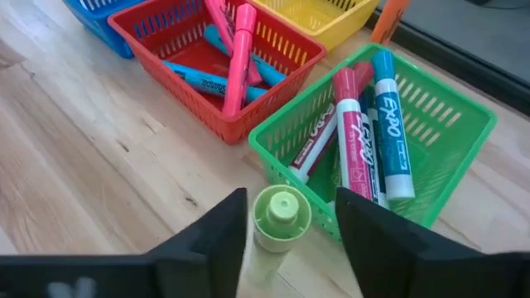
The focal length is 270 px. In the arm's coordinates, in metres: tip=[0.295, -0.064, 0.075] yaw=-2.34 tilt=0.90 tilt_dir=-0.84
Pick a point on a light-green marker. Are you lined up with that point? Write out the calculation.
Light-green marker: pixel (281, 217)
Going straight down, the gripper lands at: (269, 244)
Offset right in the picture ≈ -0.009 m, ignoring height (the point only appears right of the landing spot because of the viewpoint)
Offset up in the picture ≈ -0.017 m, ignoring height (the point only appears above the landing spot because of the viewpoint)
Picture right, in the arm's axes = (cos(yaw), sin(yaw)) = (cos(-2.34), sin(-2.34)) = (-0.696, -0.718)
Picture up, in the arm's axes = (-sin(yaw), cos(yaw)) = (0.718, -0.696)
Move = offset right · picture right + offset up · picture up = -0.009 · (-0.696, -0.718) + (-0.017) · (0.718, -0.696) = (-0.006, 0.018) m
New position = tip + move = (0.295, -0.064) + (-0.006, 0.018) = (0.289, -0.046) m
Distance to move = √((-0.006)² + 0.018²) = 0.019 m
Lined up (within 0.02 m)? 0.019 < 0.02, so yes
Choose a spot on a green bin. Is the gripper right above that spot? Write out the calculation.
Green bin: pixel (464, 133)
Going straight down, the gripper lands at: (269, 244)
Offset right in the picture ≈ 0.150 m
Offset up in the picture ≈ 0.077 m
Picture right, in the arm's axes = (cos(yaw), sin(yaw)) = (cos(-2.34), sin(-2.34)) = (-0.696, -0.718)
Picture up, in the arm's axes = (-sin(yaw), cos(yaw)) = (0.718, -0.696)
Move = offset right · picture right + offset up · picture up = 0.150 · (-0.696, -0.718) + 0.077 · (0.718, -0.696) = (-0.049, -0.161) m
New position = tip + move = (0.295, -0.064) + (-0.049, -0.161) = (0.246, -0.225) m
Distance to move = √((-0.049)² + (-0.161)²) = 0.168 m
Lined up (within 0.02 m)? 0.168 ≥ 0.02, so no
